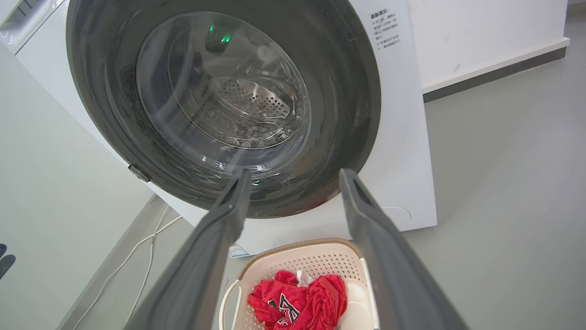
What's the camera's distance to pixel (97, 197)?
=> Close to 1082 mm.
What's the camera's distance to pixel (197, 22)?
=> The depth is 313 mm.
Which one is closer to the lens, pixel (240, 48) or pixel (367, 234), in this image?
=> Pretty sure it's pixel (367, 234).
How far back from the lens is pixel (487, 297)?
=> 420 mm, roughly.
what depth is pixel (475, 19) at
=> The depth is 751 mm.
